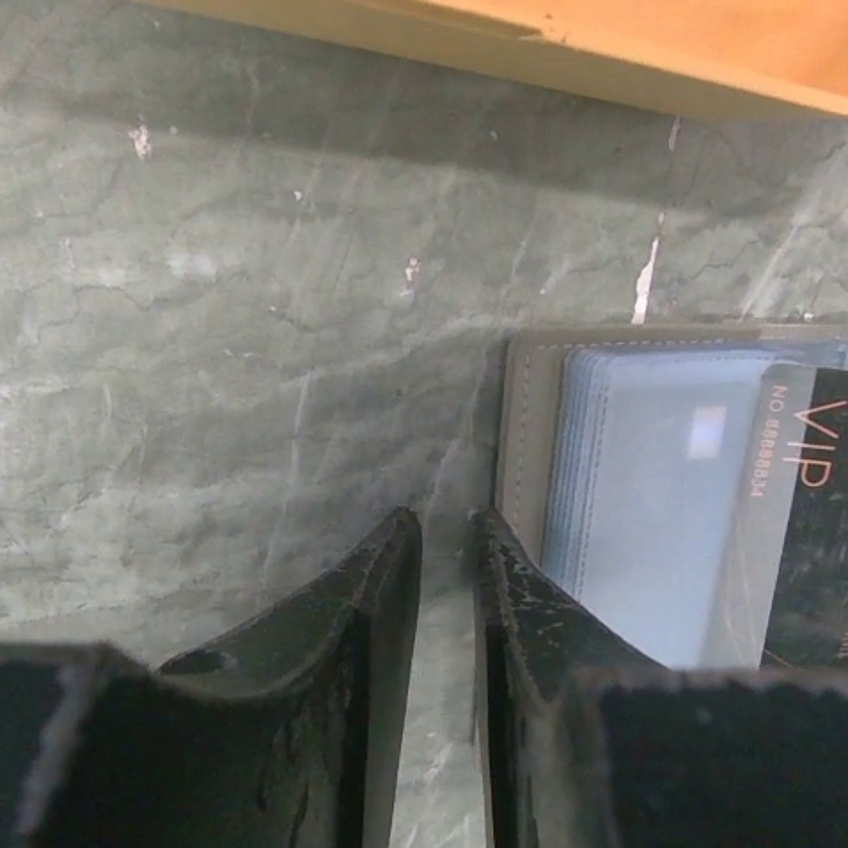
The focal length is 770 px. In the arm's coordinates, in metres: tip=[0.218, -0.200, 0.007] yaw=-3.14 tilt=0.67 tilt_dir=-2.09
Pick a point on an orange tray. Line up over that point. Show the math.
Orange tray: pixel (644, 52)
Spot straight below the gripper: (434, 511)
Gap right in the image ≈ 0.011 m
Gap up in the image ≈ 0.078 m
Image right, in the arm's axes = (cos(yaw), sin(yaw)) = (cos(-3.14), sin(-3.14)) = (-1.000, -0.002)
Image up, in the arm's axes = (-sin(yaw), cos(yaw)) = (0.002, -1.000)
Move = gap right * image right + gap up * image up = 0.011 * (-1.000, -0.002) + 0.078 * (0.002, -1.000) = (-0.011, -0.078) m
Goal = tip + move = (0.218, -0.200) + (-0.011, -0.078) = (0.207, -0.278) m
Length of the move = sqrt((-0.011)^2 + (-0.078)^2) = 0.079 m
Lined up before moving (within 0.02 m)? 0.079 >= 0.02, so no
